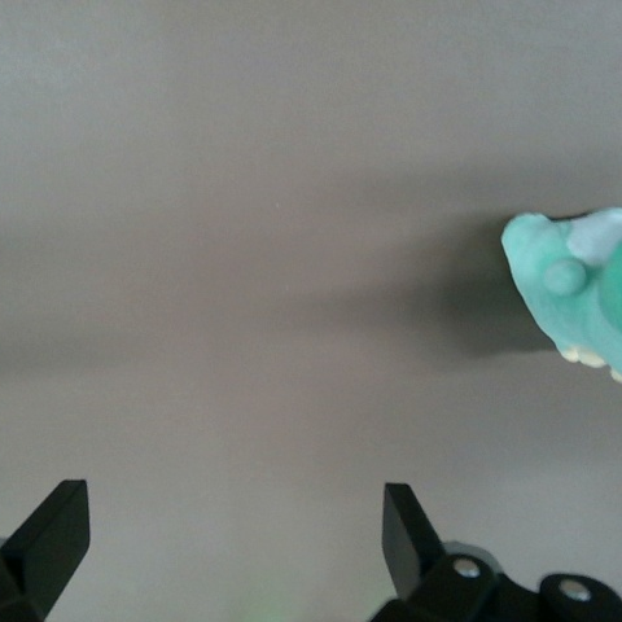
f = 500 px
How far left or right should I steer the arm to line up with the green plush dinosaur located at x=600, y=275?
right by 21.6 cm
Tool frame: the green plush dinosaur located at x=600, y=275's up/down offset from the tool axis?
up by 6.6 cm
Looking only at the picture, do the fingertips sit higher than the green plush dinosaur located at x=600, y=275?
no
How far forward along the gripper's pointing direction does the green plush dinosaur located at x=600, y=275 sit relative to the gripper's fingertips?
about 15.3 cm
